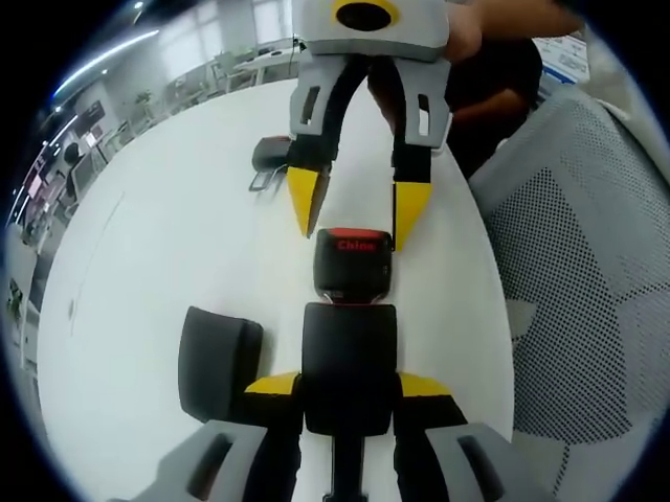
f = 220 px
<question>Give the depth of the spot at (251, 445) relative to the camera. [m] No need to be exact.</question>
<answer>0.05m</answer>
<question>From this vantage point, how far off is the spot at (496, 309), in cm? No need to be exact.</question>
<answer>14cm</answer>
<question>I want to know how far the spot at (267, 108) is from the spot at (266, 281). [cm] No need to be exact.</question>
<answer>34cm</answer>
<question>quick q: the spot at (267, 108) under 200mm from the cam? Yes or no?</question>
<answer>No</answer>
